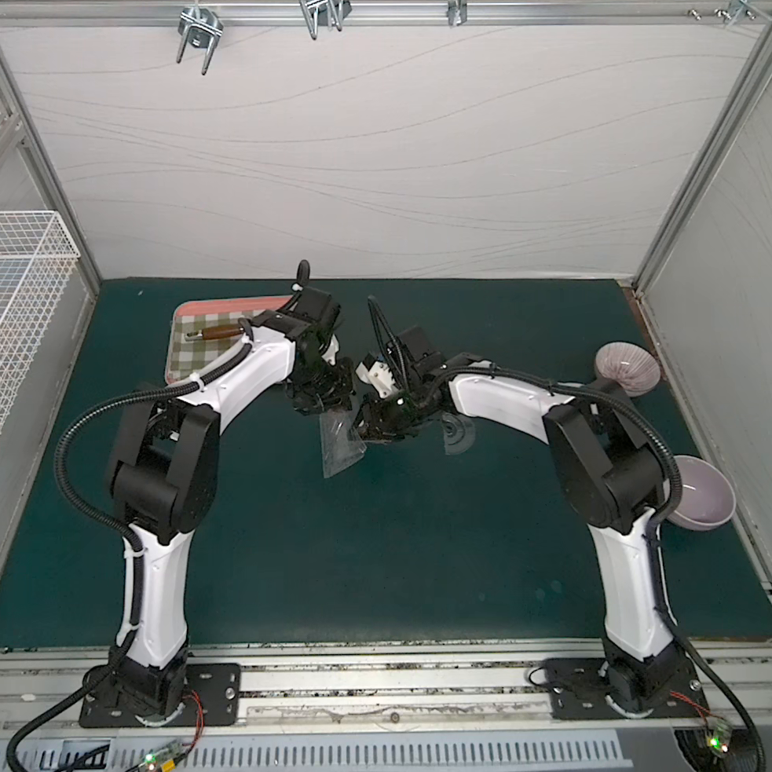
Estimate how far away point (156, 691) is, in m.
0.639
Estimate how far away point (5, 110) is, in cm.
92.4
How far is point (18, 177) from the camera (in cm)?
99.5
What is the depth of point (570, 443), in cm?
55.9
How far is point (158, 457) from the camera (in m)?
0.564
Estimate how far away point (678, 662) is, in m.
0.667
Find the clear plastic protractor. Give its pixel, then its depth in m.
(459, 433), 1.012 m
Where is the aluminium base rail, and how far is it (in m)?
(0, 696), 0.759 m
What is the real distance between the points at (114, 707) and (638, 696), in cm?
64.3
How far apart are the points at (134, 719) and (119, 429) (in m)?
0.436
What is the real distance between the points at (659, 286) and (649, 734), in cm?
84.9
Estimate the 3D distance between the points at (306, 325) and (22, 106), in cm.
63.6
